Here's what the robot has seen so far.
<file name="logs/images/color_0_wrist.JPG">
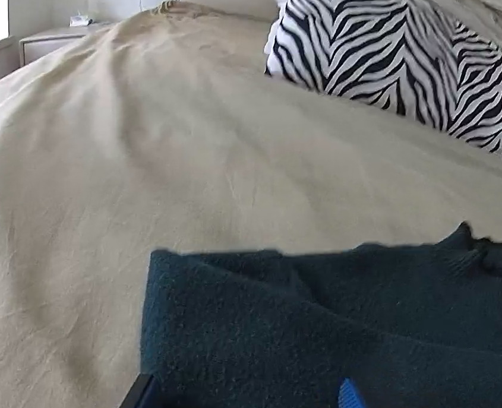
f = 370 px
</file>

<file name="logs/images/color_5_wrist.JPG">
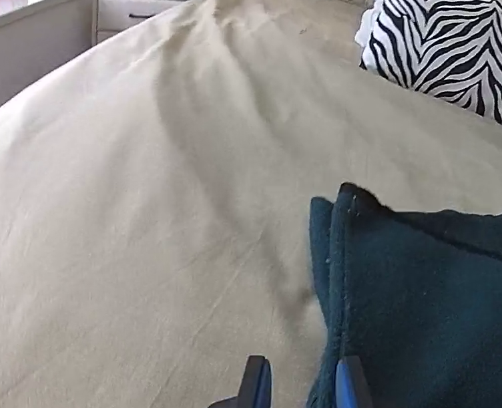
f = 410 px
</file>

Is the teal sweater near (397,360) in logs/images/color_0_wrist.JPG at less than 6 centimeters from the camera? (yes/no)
no

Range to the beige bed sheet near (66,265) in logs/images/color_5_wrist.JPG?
21.3 centimeters

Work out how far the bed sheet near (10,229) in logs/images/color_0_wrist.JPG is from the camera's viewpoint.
17.3 centimeters

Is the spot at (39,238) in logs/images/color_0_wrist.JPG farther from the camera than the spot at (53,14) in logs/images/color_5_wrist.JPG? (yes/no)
no

